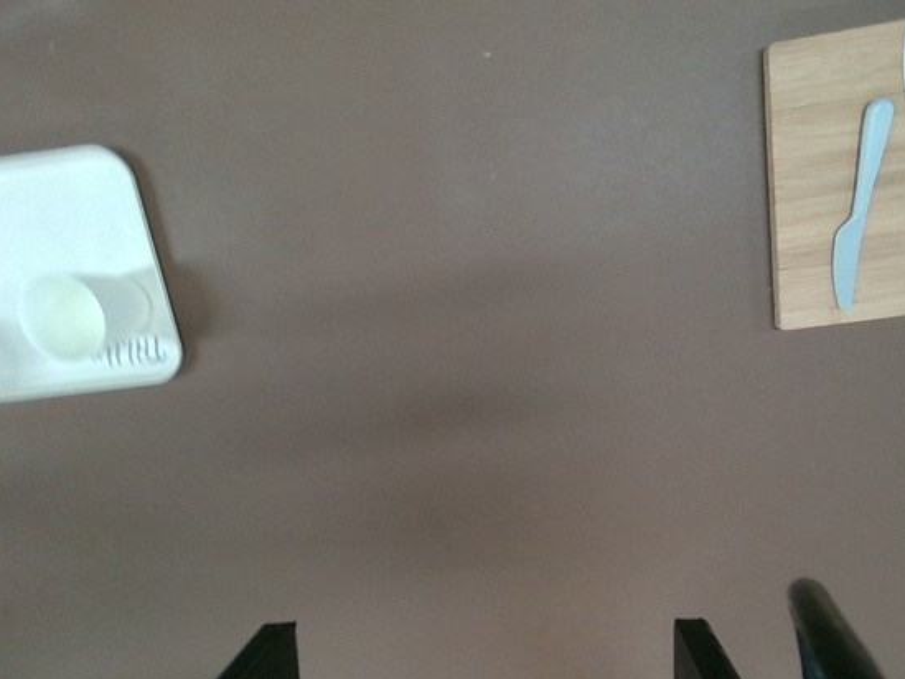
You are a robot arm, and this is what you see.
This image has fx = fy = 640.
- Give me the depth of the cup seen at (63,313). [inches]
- 21.3 in
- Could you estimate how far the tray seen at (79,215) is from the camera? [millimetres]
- 593 mm
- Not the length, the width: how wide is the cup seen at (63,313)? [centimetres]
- 7.1 cm
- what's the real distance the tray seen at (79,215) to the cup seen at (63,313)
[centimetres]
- 11.5 cm
